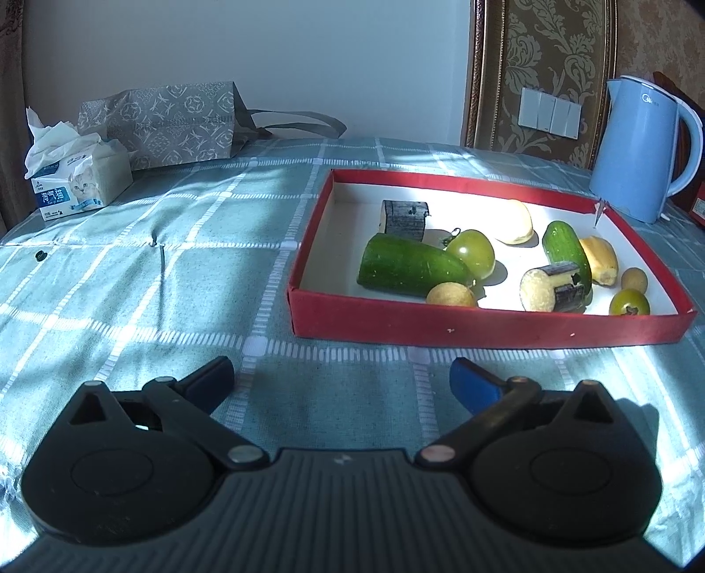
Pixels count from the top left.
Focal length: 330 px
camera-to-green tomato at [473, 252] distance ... 20.1 centimeters
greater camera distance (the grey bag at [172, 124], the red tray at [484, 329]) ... the grey bag
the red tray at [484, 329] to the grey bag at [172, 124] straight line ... 48.4 centimeters
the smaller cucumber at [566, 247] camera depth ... 21.3 centimeters
